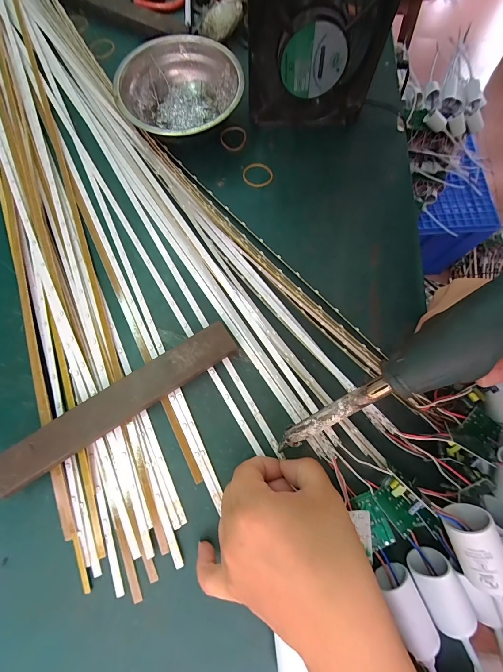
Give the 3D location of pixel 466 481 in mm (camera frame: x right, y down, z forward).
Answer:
(157, 106, 209)

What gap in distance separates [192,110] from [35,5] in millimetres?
248

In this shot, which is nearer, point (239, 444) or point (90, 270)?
point (239, 444)

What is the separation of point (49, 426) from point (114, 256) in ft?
0.530

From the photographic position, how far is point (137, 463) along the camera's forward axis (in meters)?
0.233

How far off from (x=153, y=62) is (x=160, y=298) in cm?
25.7

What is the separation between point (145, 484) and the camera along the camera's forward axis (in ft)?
0.754

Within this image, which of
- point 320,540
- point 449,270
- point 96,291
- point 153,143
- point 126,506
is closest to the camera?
point 320,540

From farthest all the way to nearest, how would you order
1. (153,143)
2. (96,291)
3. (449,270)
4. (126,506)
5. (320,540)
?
(449,270) → (153,143) → (96,291) → (126,506) → (320,540)

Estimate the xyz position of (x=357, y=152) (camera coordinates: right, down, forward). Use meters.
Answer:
(0.120, -0.207, 0.322)

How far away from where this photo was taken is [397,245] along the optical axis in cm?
28.9

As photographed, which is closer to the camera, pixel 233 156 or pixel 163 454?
pixel 163 454

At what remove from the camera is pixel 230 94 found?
11.95 inches

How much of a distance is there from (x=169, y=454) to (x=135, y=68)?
38.4 cm

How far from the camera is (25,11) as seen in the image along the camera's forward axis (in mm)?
347

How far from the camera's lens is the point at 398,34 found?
87.0 cm

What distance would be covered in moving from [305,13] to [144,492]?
414 millimetres

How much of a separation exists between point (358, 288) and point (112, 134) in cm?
31.1

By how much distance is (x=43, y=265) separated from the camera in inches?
10.21

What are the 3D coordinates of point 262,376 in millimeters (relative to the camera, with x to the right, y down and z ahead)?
(10, 36, 254)

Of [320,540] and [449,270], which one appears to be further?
[449,270]

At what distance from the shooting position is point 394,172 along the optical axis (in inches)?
12.27

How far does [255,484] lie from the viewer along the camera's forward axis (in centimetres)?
18.0
